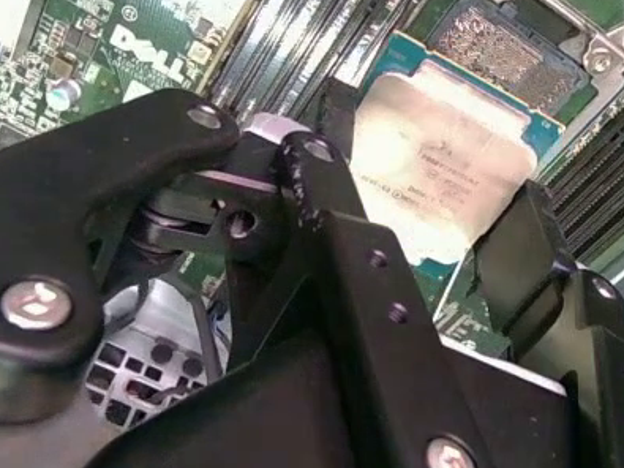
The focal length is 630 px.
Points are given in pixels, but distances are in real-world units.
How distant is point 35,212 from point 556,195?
7.73 inches

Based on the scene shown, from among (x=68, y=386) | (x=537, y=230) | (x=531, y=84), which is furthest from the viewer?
(x=531, y=84)

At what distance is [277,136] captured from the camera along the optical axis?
121 millimetres

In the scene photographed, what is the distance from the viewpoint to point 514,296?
0.429 feet

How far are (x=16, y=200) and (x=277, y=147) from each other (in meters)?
0.05

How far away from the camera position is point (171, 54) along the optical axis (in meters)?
0.22

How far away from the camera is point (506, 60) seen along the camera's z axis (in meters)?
0.19

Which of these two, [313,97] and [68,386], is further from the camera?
[313,97]

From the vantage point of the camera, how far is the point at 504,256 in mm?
140

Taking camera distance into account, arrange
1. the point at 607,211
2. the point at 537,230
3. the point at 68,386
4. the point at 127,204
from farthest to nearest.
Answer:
1. the point at 607,211
2. the point at 537,230
3. the point at 127,204
4. the point at 68,386

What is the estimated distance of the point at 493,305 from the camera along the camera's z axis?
13.7 centimetres

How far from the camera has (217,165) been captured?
107 millimetres

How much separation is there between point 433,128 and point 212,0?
10.4cm

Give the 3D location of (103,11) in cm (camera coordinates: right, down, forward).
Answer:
(-6.8, -7.3, 21.0)

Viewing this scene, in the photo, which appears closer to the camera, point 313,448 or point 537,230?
point 313,448

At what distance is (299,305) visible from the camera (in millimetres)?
92

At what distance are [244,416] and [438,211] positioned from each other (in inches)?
3.65

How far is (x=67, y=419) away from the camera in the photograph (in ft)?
0.21

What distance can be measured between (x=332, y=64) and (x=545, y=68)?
71mm

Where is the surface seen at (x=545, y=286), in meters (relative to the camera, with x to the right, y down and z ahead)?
(0.047, 0.011, 0.122)

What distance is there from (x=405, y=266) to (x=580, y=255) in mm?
180

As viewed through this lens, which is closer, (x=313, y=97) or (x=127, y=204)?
(x=127, y=204)

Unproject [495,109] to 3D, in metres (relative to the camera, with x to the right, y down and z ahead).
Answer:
(0.041, -0.027, 0.134)
